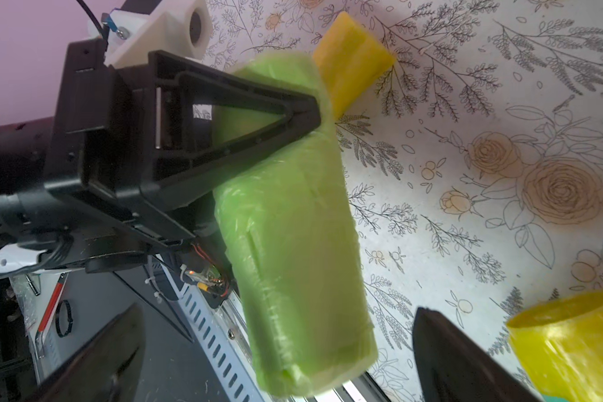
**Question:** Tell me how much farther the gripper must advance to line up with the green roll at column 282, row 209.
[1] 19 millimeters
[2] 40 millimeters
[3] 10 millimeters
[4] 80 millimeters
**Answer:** 2

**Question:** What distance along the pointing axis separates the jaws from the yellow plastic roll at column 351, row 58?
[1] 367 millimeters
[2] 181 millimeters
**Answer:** 2

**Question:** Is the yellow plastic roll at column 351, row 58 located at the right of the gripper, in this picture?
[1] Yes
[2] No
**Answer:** 1

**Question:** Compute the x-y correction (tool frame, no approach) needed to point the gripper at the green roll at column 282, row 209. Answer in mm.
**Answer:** Right by 2 millimeters, up by 16 millimeters.

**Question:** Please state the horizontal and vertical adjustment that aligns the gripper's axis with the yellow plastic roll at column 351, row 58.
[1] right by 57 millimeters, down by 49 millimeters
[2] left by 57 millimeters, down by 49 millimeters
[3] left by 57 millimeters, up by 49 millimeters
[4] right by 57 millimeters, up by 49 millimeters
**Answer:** 4

